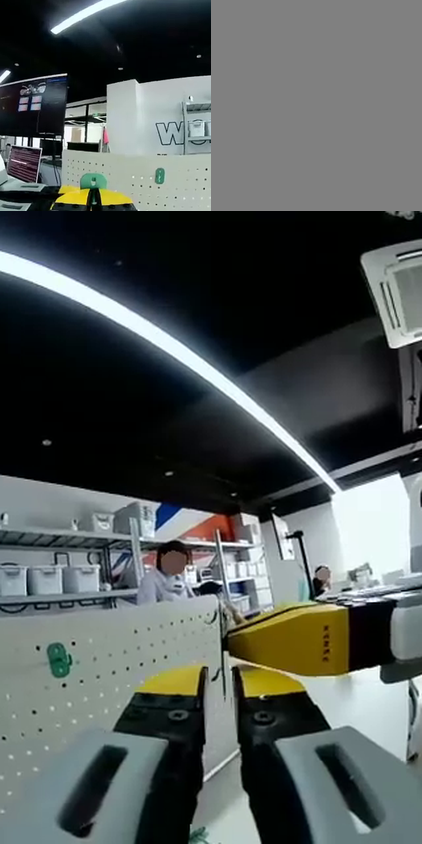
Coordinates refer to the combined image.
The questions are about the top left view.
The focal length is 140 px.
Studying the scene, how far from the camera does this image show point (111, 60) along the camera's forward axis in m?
2.82

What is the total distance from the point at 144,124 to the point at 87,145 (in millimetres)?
1505

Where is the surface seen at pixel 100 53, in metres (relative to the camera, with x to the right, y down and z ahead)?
(-0.085, -1.039, 2.643)

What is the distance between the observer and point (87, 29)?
6.791ft

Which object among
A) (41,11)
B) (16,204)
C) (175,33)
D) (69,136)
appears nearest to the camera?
(16,204)

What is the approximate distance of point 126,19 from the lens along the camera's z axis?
189.6 cm

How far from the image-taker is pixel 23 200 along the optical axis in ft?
0.32

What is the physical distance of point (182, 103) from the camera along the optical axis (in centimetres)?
256.6

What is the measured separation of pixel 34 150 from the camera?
2.322 ft

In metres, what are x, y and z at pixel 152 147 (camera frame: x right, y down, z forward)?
(0.995, 0.838, 2.672)

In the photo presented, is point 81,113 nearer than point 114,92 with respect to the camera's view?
No

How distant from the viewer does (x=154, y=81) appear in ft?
10.04

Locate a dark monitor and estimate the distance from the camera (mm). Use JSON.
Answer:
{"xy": [29, 104], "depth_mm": 698}

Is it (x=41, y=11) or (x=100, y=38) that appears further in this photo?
(x=100, y=38)

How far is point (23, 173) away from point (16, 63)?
2.47 meters

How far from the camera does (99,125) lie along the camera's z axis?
4.12 meters

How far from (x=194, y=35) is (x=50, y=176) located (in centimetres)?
381.6

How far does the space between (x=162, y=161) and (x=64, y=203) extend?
31.7 centimetres
